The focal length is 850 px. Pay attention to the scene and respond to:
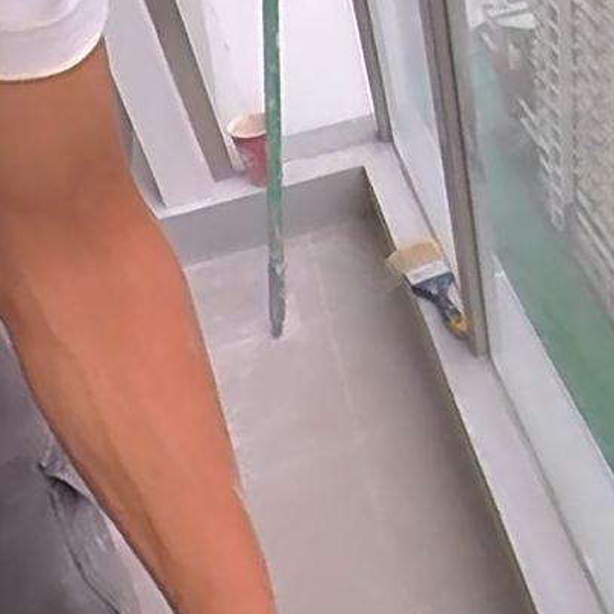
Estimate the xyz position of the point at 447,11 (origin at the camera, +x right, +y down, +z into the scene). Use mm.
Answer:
(153, -319, 892)

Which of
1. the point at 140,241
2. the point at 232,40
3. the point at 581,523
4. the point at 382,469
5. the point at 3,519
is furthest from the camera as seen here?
the point at 232,40

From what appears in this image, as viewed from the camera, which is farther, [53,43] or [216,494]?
[216,494]

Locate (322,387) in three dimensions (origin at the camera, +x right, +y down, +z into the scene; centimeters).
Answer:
(3.1, 13.4, 143.2)

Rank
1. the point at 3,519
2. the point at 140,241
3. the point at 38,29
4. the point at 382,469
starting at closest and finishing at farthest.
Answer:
the point at 38,29
the point at 140,241
the point at 3,519
the point at 382,469

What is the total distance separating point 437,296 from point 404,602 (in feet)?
1.497

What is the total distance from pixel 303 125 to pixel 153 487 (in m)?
1.593

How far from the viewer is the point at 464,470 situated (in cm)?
122.5

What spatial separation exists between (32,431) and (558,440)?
2.333 ft

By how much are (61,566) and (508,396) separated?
27.27 inches

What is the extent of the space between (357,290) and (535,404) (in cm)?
54.7

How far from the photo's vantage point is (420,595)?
44.66 inches

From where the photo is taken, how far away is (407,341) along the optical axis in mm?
1457

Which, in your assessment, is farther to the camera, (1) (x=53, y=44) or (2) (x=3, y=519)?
(2) (x=3, y=519)

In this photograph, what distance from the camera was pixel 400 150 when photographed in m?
1.665

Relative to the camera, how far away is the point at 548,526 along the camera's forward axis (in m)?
1.000

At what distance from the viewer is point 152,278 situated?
1.213ft

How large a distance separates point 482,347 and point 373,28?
70.5cm

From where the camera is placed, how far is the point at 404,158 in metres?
1.648

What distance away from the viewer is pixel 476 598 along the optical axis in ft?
3.591

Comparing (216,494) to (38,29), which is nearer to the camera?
(38,29)

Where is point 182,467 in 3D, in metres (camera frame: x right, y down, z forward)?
(-0.052, 0.070, 0.382)

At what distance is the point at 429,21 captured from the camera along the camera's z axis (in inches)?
35.94
